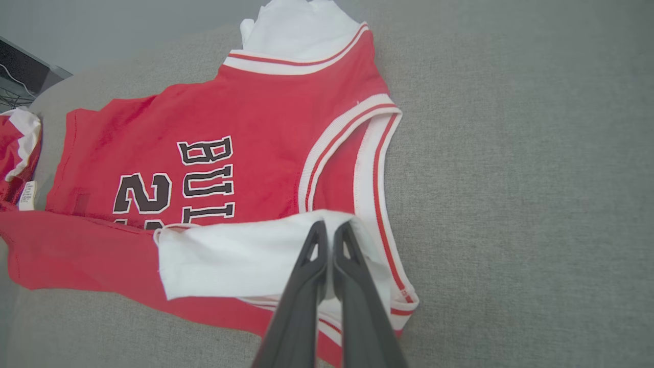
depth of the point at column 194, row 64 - 30.1 cm
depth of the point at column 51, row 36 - 65.3 cm
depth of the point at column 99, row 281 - 23.7 cm
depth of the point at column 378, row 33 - 23.0 cm
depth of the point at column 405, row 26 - 22.4 cm
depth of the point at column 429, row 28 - 21.6 cm
